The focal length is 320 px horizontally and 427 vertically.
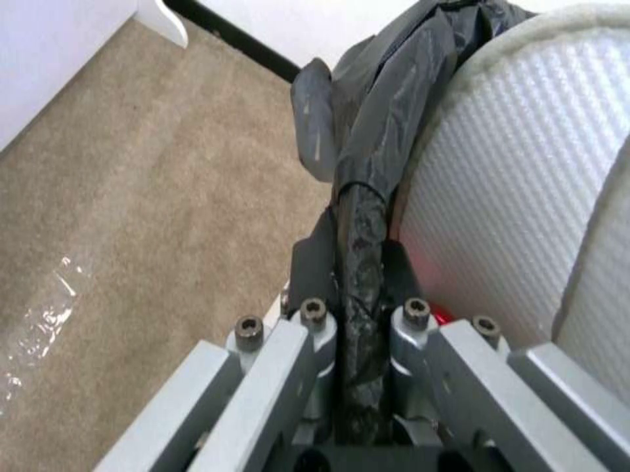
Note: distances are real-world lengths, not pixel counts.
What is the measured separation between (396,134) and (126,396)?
518 millimetres

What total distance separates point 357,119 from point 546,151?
0.071 metres

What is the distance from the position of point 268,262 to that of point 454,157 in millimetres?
574

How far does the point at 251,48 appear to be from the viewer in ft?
3.175

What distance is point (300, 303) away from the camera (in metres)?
0.099

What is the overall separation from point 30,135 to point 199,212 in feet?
0.999

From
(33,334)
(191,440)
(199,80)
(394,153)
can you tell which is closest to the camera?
(191,440)

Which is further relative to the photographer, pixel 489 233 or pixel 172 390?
pixel 489 233

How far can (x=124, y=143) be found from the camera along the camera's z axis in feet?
2.144

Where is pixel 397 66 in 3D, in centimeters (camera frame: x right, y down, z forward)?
(3.0, -4.6, 11.6)

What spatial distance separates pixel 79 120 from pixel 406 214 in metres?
0.717

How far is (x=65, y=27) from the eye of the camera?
58.8cm

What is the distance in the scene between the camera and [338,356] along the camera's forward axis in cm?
9.6

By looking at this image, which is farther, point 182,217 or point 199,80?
point 199,80

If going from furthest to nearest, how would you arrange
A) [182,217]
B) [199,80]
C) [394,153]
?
1. [199,80]
2. [182,217]
3. [394,153]

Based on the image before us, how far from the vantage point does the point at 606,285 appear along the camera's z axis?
11.8 centimetres

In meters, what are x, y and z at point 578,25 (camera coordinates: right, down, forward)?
(0.086, -0.051, 0.105)

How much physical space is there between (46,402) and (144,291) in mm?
168

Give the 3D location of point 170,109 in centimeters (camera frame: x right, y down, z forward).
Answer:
(-33.9, -21.9, 74.9)

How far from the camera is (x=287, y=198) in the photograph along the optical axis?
2.573ft

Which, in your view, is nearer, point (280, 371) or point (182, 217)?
point (280, 371)

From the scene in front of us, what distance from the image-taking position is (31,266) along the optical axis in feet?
1.615

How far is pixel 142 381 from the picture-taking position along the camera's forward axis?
48.9 centimetres
